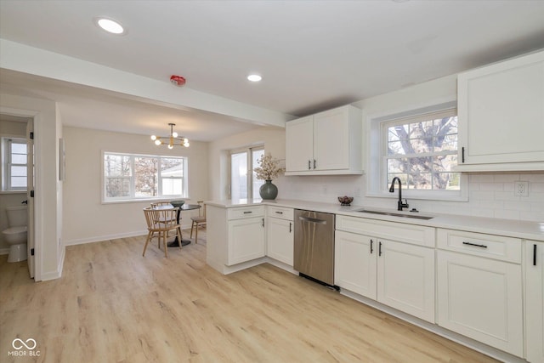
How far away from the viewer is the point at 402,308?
2143 millimetres

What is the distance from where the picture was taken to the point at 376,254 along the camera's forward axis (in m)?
2.32

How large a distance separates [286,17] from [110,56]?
1.55 m

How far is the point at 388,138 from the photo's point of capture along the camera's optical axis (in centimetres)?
302

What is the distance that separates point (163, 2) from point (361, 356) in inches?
108

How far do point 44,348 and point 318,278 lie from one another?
8.40 feet

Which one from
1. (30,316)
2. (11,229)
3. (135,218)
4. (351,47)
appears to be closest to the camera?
(351,47)

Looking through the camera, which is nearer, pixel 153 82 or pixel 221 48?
pixel 221 48

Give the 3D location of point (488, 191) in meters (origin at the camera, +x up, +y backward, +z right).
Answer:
(-0.09, -2.16, 2.01)

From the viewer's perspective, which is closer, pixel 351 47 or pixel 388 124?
pixel 351 47

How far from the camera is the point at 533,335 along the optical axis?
60.4 inches

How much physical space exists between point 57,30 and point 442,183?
3.67 metres

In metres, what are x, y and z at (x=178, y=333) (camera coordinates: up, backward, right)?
(-1.31, -2.01, -0.81)

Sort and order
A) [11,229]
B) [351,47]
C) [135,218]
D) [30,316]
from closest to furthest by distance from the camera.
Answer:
[351,47], [30,316], [11,229], [135,218]

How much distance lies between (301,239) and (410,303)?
1326mm

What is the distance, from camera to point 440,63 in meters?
2.15

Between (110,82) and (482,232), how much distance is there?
3.38 metres

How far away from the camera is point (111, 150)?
5.05 meters

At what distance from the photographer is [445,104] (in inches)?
96.2

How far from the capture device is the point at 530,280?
1.55 metres

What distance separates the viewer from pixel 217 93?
287 centimetres

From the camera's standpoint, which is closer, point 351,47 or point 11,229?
point 351,47

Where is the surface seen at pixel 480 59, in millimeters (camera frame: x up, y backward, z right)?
(1088, -2086, 1868)
